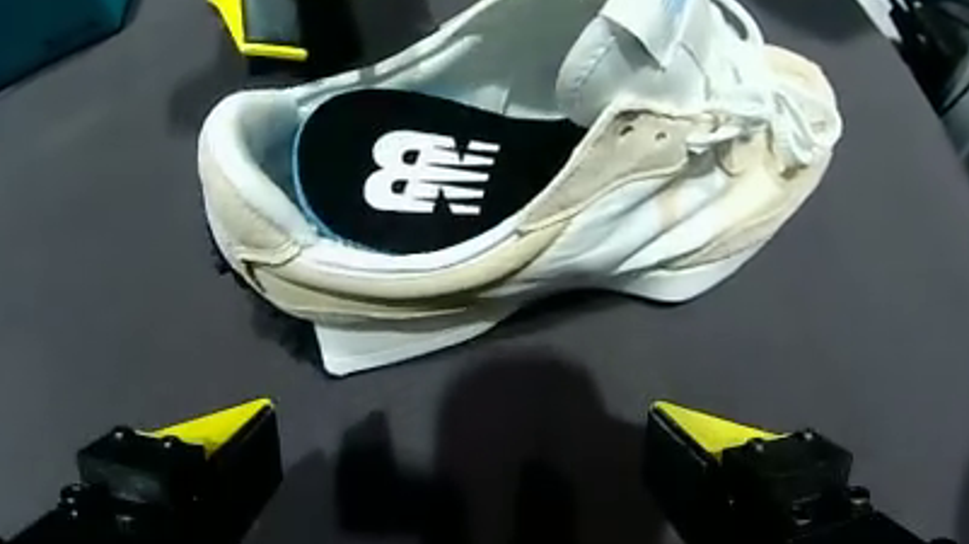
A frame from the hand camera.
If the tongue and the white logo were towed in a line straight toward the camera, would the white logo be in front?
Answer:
no
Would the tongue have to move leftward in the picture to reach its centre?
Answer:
yes
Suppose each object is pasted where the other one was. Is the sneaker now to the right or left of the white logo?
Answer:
left
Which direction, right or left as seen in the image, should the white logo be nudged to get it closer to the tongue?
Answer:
right
